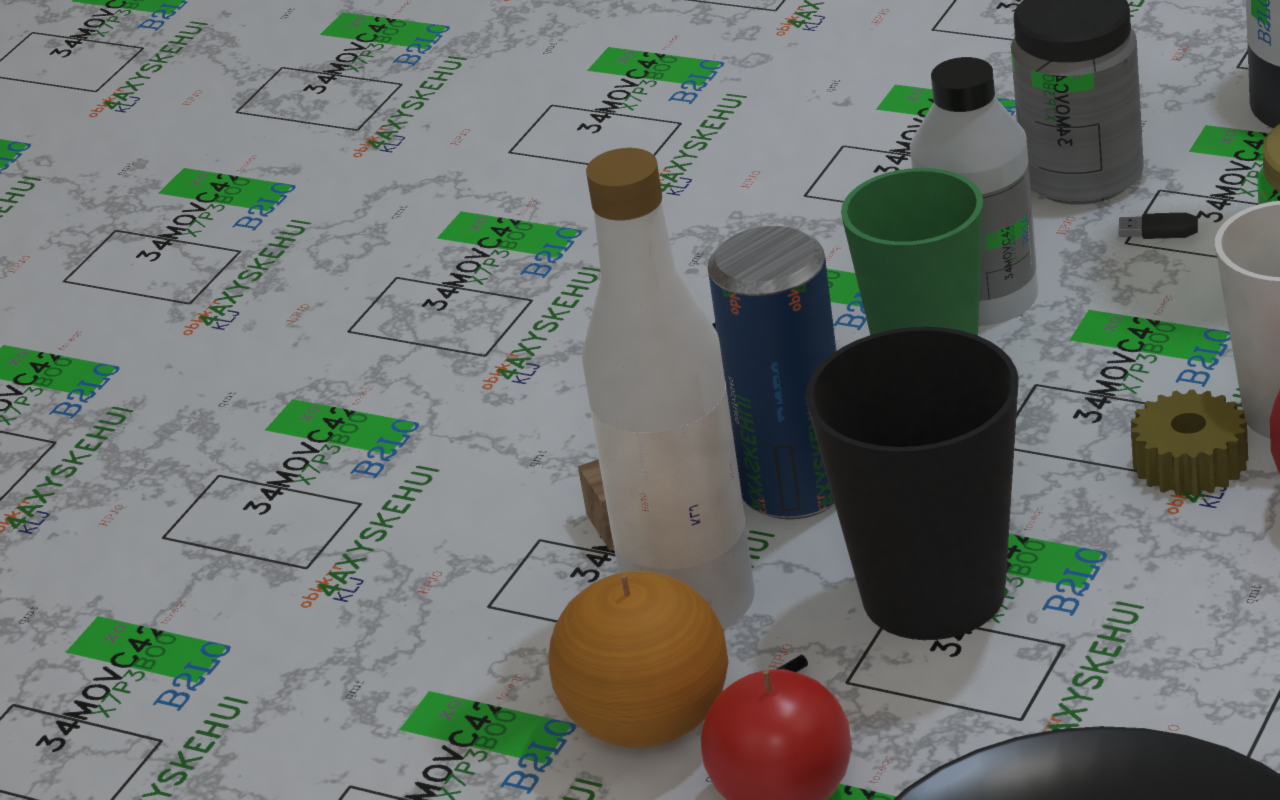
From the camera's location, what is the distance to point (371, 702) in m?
1.549

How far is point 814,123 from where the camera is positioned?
190.4 cm

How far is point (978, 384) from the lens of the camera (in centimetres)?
152.5

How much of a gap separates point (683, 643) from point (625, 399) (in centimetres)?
10.8

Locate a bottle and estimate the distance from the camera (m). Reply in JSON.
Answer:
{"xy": [995, 168], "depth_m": 1.675}

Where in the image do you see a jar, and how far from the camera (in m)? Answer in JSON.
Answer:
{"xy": [1078, 97], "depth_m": 1.759}

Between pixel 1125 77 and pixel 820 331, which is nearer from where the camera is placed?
pixel 820 331

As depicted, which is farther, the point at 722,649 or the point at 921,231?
the point at 921,231

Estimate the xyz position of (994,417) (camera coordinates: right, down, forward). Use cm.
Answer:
(15.0, 0.7, 146.7)

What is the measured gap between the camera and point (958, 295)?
1.643 metres

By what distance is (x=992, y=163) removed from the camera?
167.4 cm

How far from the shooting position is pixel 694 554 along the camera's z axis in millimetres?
1529

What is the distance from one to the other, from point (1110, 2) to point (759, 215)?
21.6 centimetres

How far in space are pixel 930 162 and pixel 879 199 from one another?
0.109 ft

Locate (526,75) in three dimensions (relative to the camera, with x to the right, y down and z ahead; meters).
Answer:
(-0.065, -0.186, 1.989)

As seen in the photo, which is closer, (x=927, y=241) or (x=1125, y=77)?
(x=927, y=241)

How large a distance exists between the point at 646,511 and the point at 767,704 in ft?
0.427

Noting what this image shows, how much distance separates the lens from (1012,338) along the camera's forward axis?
1713 millimetres

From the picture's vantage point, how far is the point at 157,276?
186.5cm
